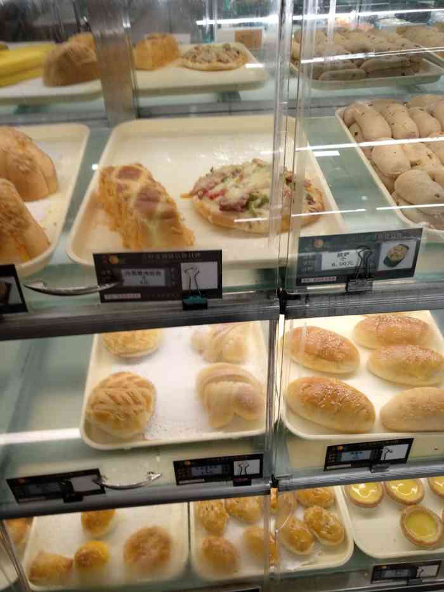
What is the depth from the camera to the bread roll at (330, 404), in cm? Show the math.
Opposite edges: (287, 386), (374, 424)
Actual span parallel to the image plane ~ 15.1 cm
Span in the image = sqrt((374 - 287)**2 + (424 - 386)**2) = 95 px
Focal length ~ 380 px
Depth = focal length * actual span / span in the image = 380 * 15.1 / 95 = 60.4 cm
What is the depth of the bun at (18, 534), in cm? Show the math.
Opposite edges: (18, 518), (18, 547)
Actual span parallel to the image plane ~ 5.6 cm
Span in the image = 547 - 518 = 29 px
Depth = focal length * actual span / span in the image = 380 * 5.6 / 29 = 73.4 cm
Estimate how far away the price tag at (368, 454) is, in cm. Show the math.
Opposite edges: (324, 459), (410, 451)
Actual span parallel to the image plane ~ 12.0 cm
Span in the image = sqrt((410 - 324)**2 + (459 - 451)**2) = 86 px
Depth = focal length * actual span / span in the image = 380 * 12.0 / 86 = 53.0 cm
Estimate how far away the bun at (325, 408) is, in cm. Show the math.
Opposite edges: (288, 385), (375, 422)
Actual span parallel to the image plane ~ 15.1 cm
Span in the image = sqrt((375 - 288)**2 + (422 - 385)**2) = 95 px
Depth = focal length * actual span / span in the image = 380 * 15.1 / 95 = 60.4 cm
